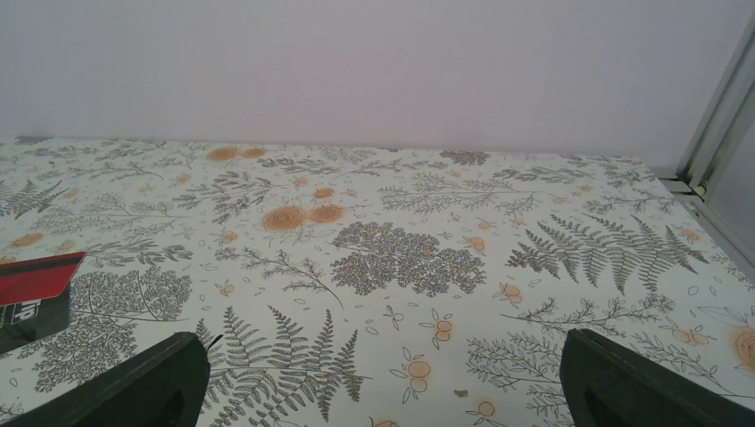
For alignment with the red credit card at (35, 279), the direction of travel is left.
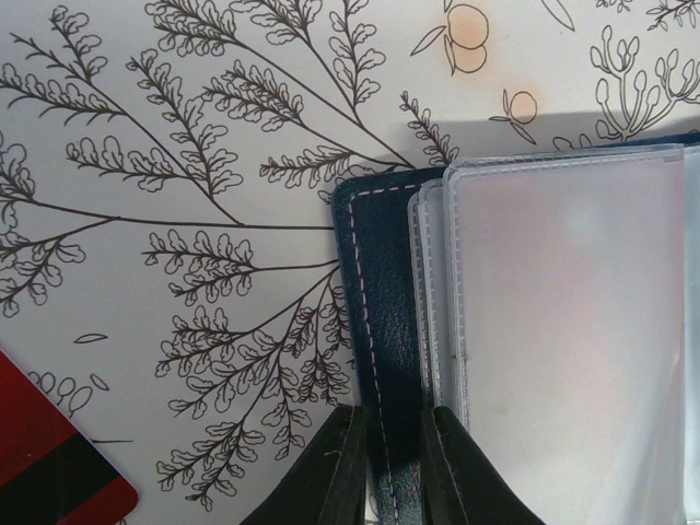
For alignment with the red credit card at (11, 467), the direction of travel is left.
